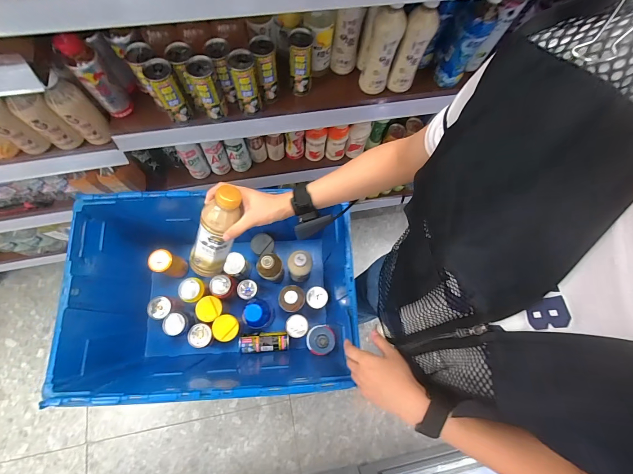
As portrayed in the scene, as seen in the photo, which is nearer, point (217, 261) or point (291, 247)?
point (217, 261)

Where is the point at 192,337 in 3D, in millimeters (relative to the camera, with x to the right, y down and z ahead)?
(-317, 257, 751)

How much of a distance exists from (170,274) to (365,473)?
94.3cm

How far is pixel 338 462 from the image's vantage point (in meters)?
1.151

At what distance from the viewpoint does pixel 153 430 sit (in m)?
1.145

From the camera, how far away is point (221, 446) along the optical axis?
1.148 m

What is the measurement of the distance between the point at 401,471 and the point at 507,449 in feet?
2.927

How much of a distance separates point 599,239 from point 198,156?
884mm

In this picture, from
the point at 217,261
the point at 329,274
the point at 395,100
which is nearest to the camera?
the point at 217,261

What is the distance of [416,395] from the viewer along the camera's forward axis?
1.218 feet

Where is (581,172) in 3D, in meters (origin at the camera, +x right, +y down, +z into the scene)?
(0.161, -0.039, 0.179)

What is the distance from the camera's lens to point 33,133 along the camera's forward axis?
634 millimetres

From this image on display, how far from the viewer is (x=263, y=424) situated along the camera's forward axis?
1.177m

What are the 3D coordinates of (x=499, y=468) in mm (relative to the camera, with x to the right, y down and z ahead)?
(209, 264, 335)

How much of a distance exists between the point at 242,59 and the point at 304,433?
1.289 m

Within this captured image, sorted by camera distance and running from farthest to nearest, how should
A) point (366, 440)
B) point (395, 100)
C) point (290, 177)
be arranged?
point (366, 440), point (290, 177), point (395, 100)

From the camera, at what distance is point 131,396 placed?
533 mm

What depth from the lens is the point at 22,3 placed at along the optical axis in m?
0.385

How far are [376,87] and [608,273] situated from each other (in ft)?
2.125

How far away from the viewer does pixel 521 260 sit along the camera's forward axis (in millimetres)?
226

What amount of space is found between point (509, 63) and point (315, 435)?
4.389 feet

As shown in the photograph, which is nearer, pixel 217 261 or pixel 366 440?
pixel 217 261

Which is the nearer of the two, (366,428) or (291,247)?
(291,247)
